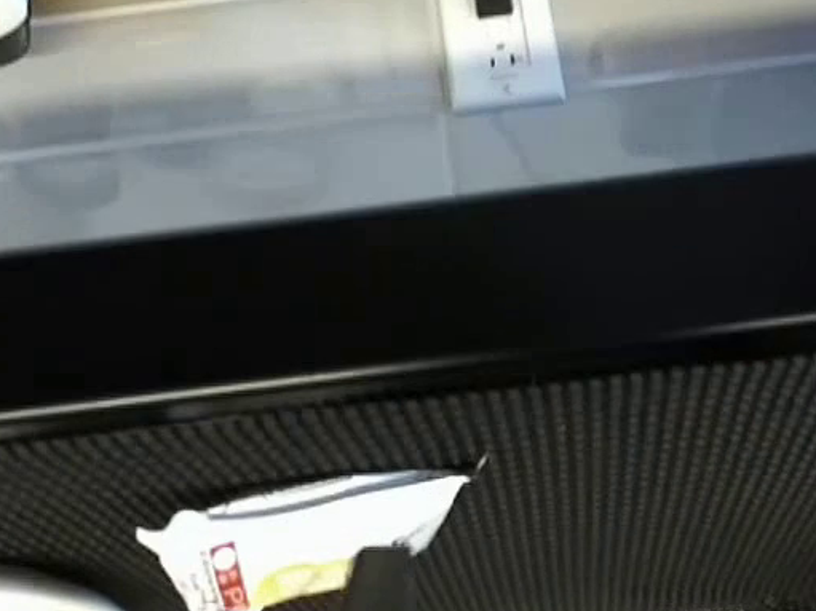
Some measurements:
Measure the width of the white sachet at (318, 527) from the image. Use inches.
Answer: Approx. 1.3 in.
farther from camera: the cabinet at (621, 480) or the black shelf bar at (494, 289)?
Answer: The cabinet.
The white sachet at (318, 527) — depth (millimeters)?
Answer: Approx. 332 mm.
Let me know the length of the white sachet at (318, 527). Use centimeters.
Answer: Approx. 8.1 cm.
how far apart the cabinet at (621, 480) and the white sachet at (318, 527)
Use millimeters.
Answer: Approx. 99 mm.
